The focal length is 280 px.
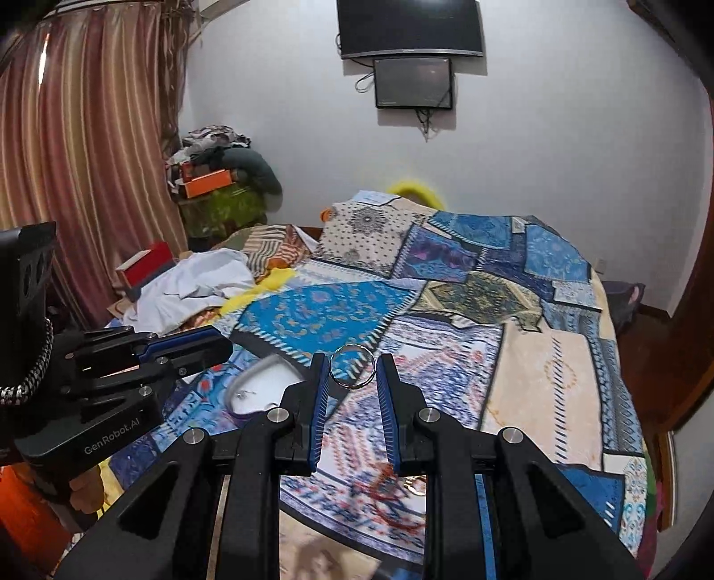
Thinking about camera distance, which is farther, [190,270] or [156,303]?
[190,270]

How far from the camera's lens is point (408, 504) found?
0.550ft

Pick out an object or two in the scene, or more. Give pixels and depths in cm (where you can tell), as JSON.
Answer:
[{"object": "silver ring", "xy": [351, 367]}, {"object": "white tray", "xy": [263, 384], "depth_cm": 30.8}]

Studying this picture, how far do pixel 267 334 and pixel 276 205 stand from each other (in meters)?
1.641

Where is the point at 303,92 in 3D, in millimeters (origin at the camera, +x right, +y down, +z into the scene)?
(-263, -1203, 1295)

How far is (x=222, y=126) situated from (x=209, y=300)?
1348 millimetres

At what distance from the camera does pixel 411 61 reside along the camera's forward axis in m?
0.950

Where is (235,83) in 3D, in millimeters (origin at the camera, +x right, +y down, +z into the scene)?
(-777, -1468, 1370)

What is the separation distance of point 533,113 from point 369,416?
1506mm

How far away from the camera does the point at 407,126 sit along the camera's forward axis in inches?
48.50

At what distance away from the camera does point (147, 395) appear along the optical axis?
91mm

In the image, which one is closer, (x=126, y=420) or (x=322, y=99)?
(x=126, y=420)

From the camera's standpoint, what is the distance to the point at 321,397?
3.64 inches

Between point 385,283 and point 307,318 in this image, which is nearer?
point 307,318

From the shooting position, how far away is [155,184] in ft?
4.568

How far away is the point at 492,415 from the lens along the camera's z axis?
0.767ft

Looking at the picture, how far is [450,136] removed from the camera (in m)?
1.172

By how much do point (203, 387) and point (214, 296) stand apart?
0.493 metres
